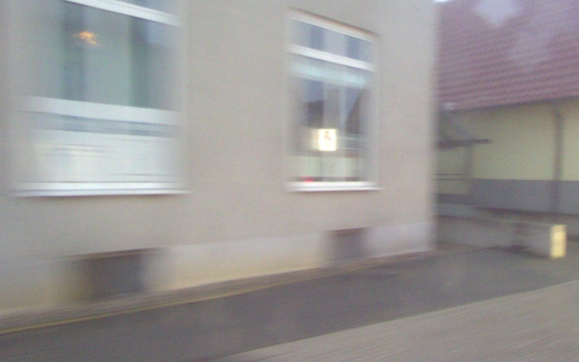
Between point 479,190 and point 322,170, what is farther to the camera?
point 479,190

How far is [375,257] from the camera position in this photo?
792cm

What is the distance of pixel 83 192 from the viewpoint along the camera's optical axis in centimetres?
508

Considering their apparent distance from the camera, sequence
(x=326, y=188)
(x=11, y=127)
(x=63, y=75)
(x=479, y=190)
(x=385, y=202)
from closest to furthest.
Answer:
(x=11, y=127) → (x=63, y=75) → (x=326, y=188) → (x=385, y=202) → (x=479, y=190)

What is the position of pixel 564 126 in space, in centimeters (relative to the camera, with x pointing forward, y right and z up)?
(1299, 766, 146)

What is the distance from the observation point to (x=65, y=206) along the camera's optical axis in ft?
16.4

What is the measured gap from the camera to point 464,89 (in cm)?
1627

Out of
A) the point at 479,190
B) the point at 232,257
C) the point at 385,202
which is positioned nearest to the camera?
the point at 232,257

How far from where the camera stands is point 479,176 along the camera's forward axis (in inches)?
601

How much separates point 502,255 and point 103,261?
661cm

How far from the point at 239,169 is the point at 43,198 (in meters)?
2.27

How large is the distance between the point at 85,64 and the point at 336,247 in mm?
4333

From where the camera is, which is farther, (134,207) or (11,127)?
(134,207)

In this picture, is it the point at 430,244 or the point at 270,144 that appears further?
the point at 430,244

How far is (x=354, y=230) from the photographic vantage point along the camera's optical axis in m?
7.87

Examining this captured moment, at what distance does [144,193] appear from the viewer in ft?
18.1

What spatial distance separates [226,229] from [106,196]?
1.51m

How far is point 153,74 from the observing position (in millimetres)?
5875

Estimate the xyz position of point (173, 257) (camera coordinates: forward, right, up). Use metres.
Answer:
(5.71, -1.35, -0.86)

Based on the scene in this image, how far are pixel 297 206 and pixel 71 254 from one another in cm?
298

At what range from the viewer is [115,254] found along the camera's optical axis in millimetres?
5457

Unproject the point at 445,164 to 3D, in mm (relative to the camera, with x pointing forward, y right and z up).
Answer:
(16405, 5400, 537)

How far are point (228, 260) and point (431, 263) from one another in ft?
11.3
